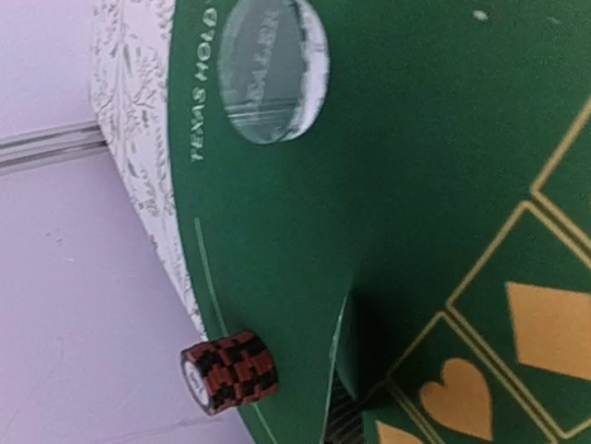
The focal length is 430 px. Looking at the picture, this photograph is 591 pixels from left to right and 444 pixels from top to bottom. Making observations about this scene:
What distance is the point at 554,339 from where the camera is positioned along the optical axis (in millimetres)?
94

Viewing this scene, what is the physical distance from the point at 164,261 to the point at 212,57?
190 millimetres

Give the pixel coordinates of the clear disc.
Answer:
(277, 65)

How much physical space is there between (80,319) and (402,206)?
13.21 inches

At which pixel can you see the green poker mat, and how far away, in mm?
(450, 147), 110 mm

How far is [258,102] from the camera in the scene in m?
0.164

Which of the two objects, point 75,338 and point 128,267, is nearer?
point 75,338

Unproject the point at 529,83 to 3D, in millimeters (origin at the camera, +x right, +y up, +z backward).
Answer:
(54, 33, -87)

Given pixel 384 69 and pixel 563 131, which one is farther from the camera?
pixel 384 69

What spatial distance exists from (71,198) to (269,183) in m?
0.350

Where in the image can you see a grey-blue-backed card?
(334, 379)

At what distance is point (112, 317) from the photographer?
1.205 feet

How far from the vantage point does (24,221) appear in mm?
400

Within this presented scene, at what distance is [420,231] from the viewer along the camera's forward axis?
125 millimetres

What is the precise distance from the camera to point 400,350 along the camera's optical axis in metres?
0.143

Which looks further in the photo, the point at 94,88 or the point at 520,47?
the point at 94,88

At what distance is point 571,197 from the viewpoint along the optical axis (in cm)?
8.5

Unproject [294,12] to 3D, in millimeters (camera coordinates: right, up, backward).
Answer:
(-1, 73, -138)

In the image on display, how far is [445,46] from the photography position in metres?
0.103

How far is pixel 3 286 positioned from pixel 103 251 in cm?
11.0
